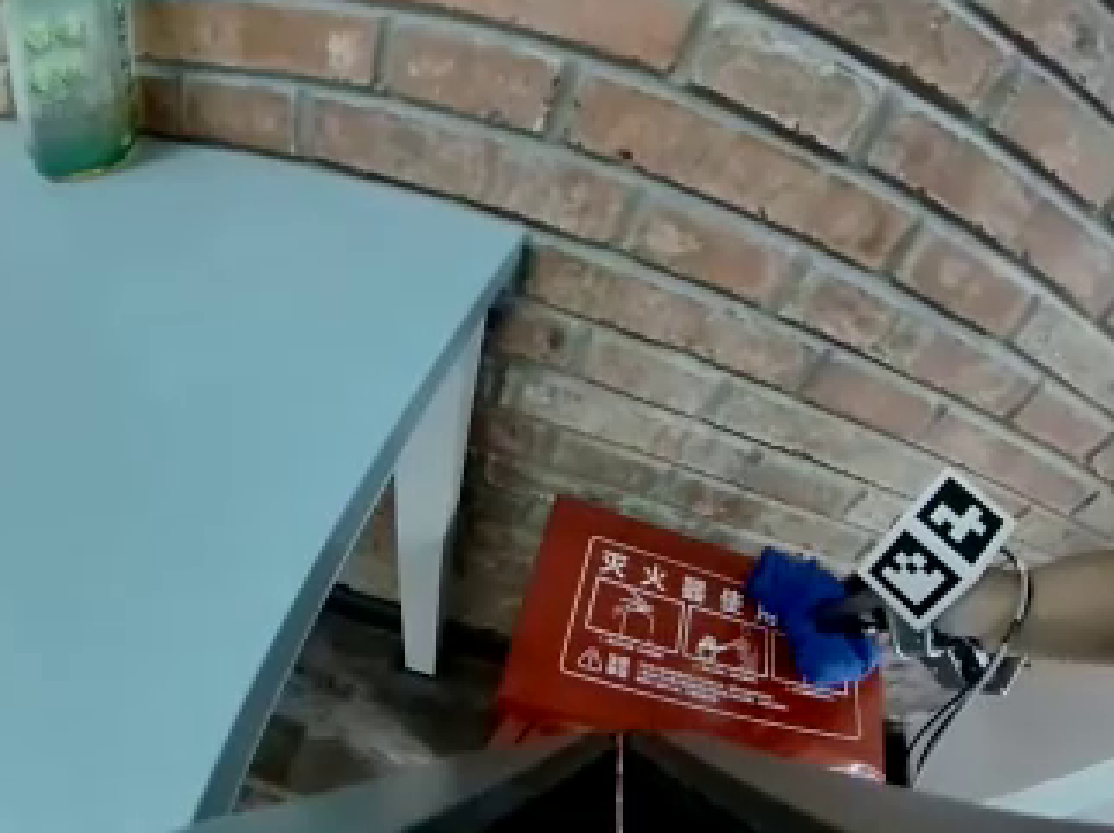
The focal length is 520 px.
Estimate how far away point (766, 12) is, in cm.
23.4
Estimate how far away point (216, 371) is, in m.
0.186
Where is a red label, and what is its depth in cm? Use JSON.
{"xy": [641, 627], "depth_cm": 43.9}
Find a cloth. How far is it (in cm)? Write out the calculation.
Position in the image: (787, 589)
Edge pixels: (770, 552), (854, 679)
Apparent span = √((854 − 770)² + (679 − 552)²) = 152 px
Real span ≈ 14.3 cm
Depth = focal length × real span / apparent span = 520 × 14.3 / 152 = 48.9 cm
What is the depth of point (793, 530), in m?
0.562
